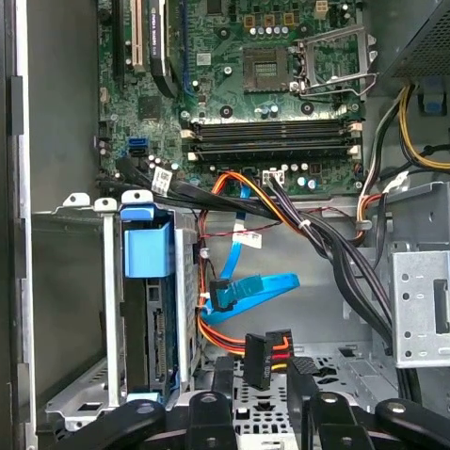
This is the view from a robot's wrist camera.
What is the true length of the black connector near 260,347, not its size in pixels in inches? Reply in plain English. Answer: Judging from the image, the black connector near 260,347 is about 0.9 inches long.
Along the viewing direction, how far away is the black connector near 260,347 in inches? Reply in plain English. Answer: The image puts the black connector near 260,347 at a depth of 7.0 inches.
